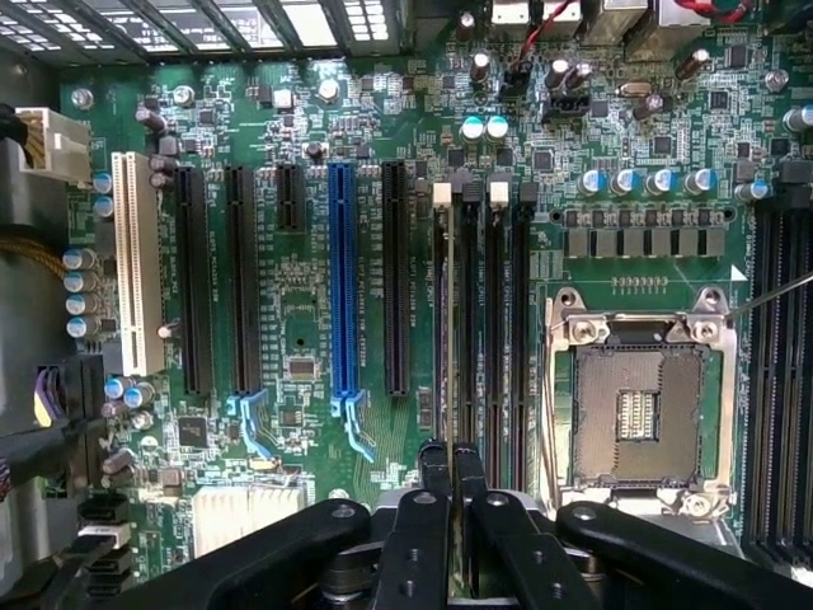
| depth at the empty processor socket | 199 millimeters |
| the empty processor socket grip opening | 48 millimeters |
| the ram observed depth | 197 millimeters |
